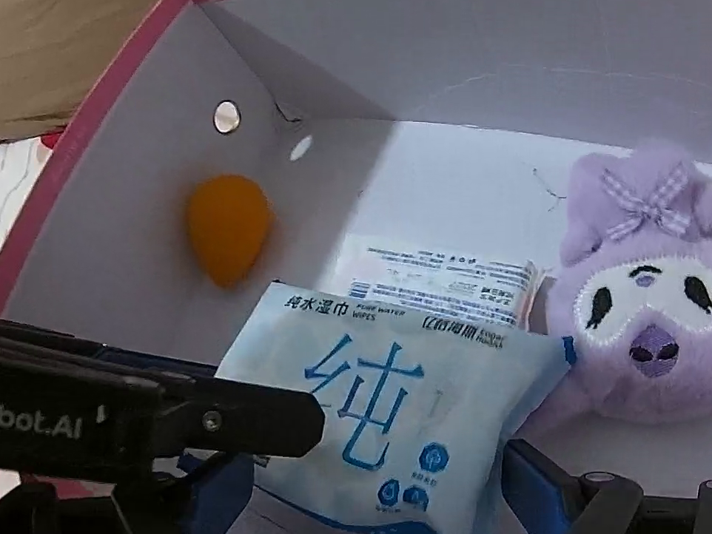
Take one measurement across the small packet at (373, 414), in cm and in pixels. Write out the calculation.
Actual size ≈ 6.3 cm
Opposite edges: (327, 523), (418, 311)
Size in the image = sqrt((418 - 327)^2 + (523 - 311)^2) = 231 px
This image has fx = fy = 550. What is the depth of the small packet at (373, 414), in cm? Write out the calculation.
Depth = focal length * actual size / size in the image = 550 * 6.3 / 231 = 15.0 cm
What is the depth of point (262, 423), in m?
0.107
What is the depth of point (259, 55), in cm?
24.7
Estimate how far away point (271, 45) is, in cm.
23.6
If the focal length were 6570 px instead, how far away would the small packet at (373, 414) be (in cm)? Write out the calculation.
Depth = focal length * actual size / size in the image = 6570 * 6.3 / 231 = 179.2 cm
